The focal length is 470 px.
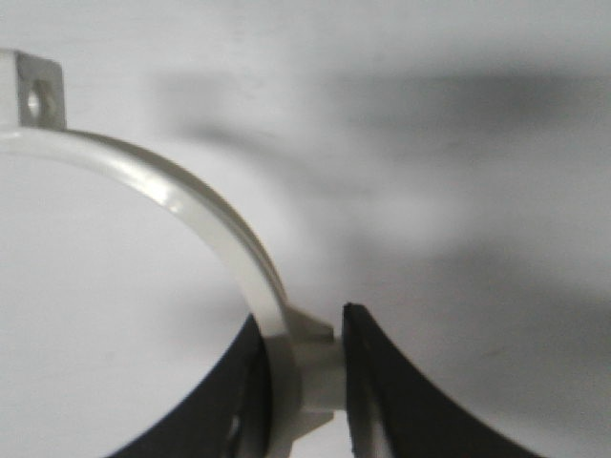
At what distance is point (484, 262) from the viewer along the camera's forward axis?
0.159 m

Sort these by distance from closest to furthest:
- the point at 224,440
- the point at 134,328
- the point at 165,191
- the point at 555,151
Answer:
the point at 224,440 < the point at 165,191 < the point at 555,151 < the point at 134,328

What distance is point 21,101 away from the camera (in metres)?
0.096

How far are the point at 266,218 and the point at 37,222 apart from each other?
0.081 meters

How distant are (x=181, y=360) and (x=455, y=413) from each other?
0.410ft

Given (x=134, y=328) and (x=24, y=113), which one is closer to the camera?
(x=24, y=113)

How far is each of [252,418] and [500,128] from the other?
121mm

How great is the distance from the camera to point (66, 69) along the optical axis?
15.7 centimetres

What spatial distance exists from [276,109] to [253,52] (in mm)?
19

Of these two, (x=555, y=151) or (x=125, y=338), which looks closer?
(x=555, y=151)

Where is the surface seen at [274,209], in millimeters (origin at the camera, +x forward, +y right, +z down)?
(161, -10, -3)

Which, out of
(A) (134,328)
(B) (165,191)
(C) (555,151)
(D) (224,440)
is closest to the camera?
(D) (224,440)

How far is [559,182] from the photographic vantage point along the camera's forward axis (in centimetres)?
15.2

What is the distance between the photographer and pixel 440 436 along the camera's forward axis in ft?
0.210

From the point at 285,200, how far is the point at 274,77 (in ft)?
0.133

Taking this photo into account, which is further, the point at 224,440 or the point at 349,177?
the point at 349,177

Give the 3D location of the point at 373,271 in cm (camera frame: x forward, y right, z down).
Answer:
(16.2, 2.5, 1.8)

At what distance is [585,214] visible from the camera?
0.154 m

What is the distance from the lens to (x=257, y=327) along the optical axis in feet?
0.339

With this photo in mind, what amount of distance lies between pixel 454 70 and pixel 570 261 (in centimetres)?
7.4

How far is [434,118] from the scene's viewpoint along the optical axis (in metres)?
0.151

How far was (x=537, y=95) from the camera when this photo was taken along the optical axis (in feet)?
0.481

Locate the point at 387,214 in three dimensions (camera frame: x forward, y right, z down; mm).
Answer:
(158, 29, -1)
